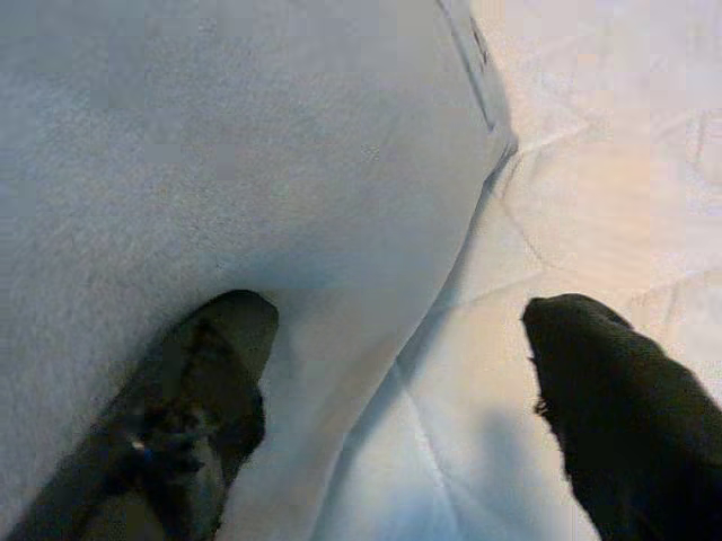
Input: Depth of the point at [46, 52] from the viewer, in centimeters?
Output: 6.5 cm
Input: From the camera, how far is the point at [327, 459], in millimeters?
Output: 159 mm
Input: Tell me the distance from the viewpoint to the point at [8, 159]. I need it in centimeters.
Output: 6.4 cm
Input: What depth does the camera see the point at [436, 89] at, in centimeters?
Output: 15.2 cm
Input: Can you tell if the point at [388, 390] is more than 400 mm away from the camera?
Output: nope
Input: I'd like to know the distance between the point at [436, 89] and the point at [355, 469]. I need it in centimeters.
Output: 14.6 cm
